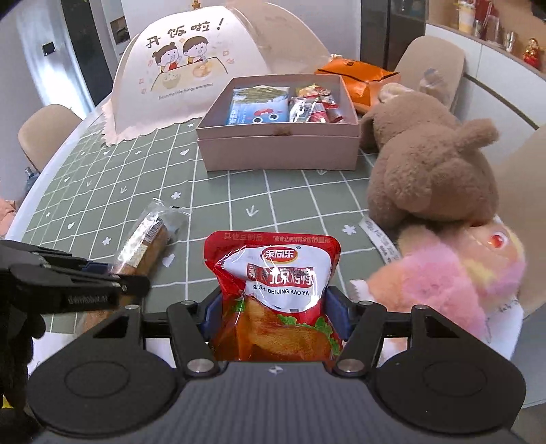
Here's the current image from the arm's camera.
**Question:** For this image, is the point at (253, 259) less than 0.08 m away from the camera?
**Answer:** no

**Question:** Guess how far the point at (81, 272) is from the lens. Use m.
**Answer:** About 0.15 m.

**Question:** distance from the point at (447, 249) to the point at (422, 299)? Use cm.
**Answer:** About 4 cm, straight-line.

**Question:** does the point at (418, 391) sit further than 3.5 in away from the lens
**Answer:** no

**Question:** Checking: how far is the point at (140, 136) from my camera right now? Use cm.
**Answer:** About 43 cm.

